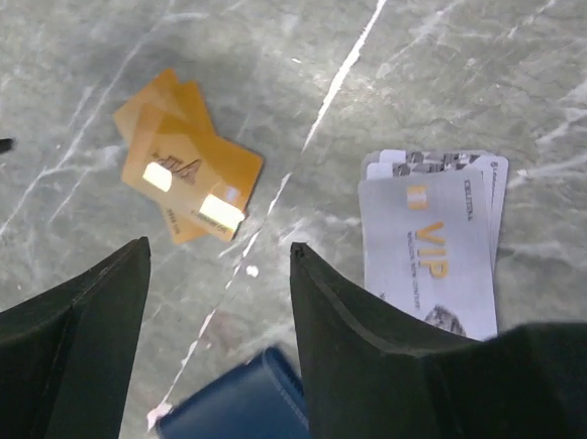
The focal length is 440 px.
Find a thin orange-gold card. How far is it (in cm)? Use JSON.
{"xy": [192, 171], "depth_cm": 25.9}
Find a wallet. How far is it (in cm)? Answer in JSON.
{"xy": [249, 406], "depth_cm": 25.0}
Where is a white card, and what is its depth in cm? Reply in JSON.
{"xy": [423, 214], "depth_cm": 20.5}
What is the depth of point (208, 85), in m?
0.250
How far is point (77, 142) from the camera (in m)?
0.300
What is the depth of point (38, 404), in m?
0.065
